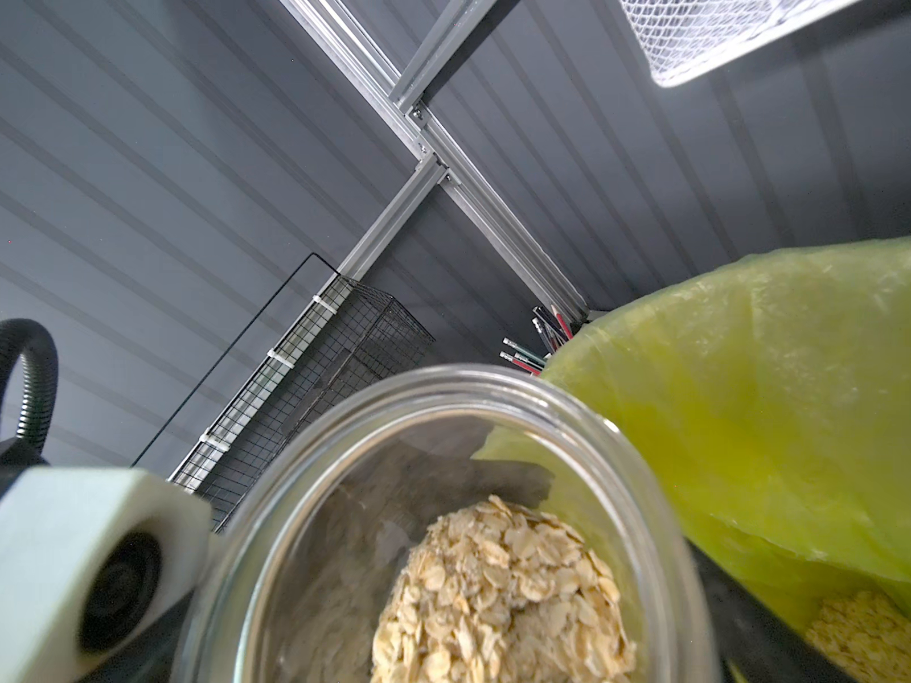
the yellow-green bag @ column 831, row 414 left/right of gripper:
Right.
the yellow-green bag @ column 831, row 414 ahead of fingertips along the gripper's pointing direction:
0.076 metres.
